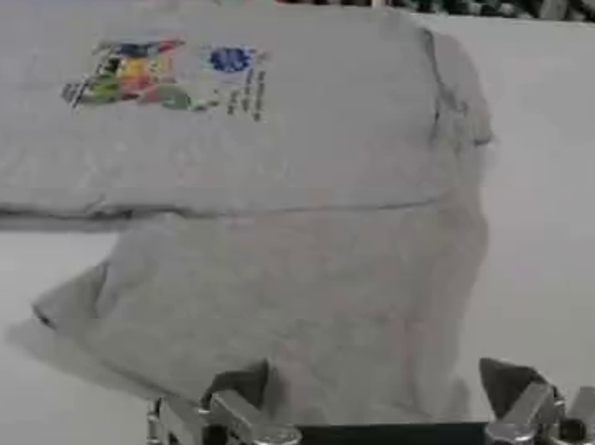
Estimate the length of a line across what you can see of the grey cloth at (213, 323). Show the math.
Physical size ≈ 18.8 cm
Edges: (59, 334), (464, 306)
Size in pixels = sqrt((464 - 59)^2 + (334 - 306)^2) = 406 px
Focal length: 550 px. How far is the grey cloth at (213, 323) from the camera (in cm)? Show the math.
Depth = focal length * physical size / size in pixels = 550 * 18.8 / 406 = 25.5 cm
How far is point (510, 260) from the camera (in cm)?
30.2
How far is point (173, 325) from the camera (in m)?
0.25
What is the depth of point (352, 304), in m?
0.26
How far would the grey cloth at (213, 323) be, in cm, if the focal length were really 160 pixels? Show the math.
Depth = focal length * physical size / size in pixels = 160 * 18.8 / 406 = 7.4 cm
